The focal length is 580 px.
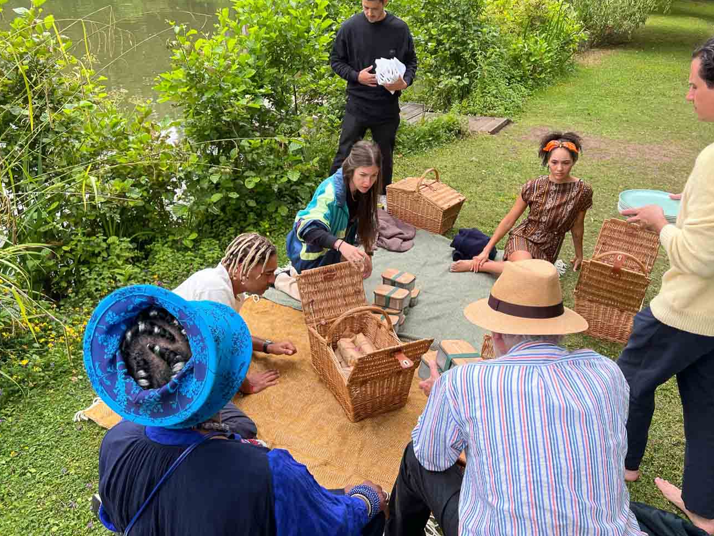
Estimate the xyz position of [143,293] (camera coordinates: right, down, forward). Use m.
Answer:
(-0.58, 0.07, 1.57)

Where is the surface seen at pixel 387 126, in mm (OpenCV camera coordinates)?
(297, -1374, 5590)

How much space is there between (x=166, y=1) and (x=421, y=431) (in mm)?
18419

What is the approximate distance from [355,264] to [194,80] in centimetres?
246

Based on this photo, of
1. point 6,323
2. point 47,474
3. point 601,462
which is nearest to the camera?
point 601,462

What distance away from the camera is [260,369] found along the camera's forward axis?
3.78 meters

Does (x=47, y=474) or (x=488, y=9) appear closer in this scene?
(x=47, y=474)

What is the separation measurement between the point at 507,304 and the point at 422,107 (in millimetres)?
7572

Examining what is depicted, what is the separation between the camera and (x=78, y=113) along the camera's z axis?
474 centimetres

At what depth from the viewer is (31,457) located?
3.09 m

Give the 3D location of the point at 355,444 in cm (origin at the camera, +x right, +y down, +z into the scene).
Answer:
(-1, 98, 321)

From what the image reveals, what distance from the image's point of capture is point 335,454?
3159mm

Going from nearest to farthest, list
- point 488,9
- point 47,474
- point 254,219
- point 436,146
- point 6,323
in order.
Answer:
point 47,474
point 6,323
point 254,219
point 436,146
point 488,9

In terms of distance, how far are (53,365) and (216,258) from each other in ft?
5.25

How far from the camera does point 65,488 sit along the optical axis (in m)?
2.93

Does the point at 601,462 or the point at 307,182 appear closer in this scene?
the point at 601,462

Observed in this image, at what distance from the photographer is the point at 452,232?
5.71m

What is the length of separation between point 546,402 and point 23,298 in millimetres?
3497

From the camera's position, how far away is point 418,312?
4430 mm

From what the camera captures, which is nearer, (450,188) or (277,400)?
(277,400)

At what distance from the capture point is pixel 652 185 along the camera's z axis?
22.1 feet

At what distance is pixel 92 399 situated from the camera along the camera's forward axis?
11.4 feet

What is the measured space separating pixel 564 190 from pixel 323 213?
182 cm
